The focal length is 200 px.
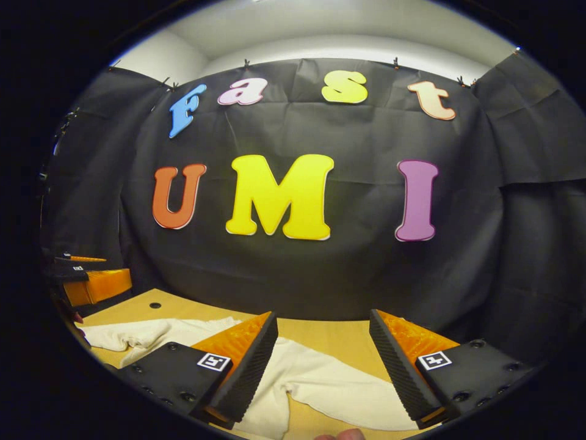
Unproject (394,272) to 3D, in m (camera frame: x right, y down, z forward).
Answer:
(0.350, 0.213, 0.600)

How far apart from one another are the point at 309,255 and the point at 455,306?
2.122 feet

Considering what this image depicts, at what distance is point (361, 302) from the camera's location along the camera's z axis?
62.1cm

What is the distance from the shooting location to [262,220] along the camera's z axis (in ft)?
2.215

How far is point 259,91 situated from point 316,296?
1052 mm

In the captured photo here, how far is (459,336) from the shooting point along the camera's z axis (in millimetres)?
470

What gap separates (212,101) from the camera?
794 millimetres

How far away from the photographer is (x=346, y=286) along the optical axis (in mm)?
626

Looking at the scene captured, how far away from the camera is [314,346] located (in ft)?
1.543

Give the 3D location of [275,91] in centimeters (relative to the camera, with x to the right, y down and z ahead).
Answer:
(-11.2, -68.0, 73.9)

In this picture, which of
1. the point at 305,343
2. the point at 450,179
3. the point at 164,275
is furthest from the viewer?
the point at 164,275

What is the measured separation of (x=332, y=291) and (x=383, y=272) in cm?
19.5

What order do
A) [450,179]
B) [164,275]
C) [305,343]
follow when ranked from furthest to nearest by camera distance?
[164,275], [450,179], [305,343]

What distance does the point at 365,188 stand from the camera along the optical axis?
0.627 meters

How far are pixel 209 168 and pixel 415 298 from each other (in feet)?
3.291

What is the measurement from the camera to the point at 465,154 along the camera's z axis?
54.2 cm

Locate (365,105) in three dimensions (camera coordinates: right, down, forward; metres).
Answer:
(0.292, -0.575, 0.678)

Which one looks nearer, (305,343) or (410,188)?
(305,343)

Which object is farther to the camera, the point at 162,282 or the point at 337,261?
the point at 162,282

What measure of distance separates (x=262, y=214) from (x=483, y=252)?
881 mm

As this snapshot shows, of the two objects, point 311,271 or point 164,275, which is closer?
point 311,271

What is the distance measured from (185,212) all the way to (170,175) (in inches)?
9.35

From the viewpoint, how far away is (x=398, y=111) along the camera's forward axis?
0.639 meters
